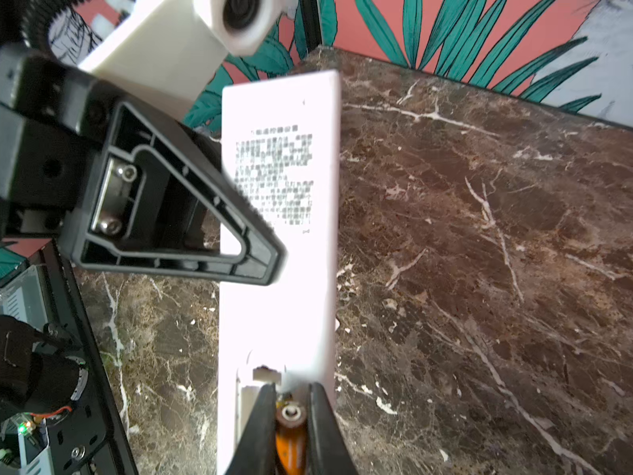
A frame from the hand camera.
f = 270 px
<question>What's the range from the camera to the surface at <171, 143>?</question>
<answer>It's about 9.2cm away.</answer>
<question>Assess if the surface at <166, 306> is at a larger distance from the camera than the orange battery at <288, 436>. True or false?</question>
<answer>true</answer>
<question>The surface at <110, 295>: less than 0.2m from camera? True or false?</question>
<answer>false</answer>
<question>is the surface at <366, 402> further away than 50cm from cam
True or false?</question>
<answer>false</answer>
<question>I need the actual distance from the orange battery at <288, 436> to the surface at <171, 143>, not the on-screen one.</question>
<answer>About 9.8cm apart.</answer>
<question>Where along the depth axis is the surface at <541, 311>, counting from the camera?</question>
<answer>30.0cm.</answer>
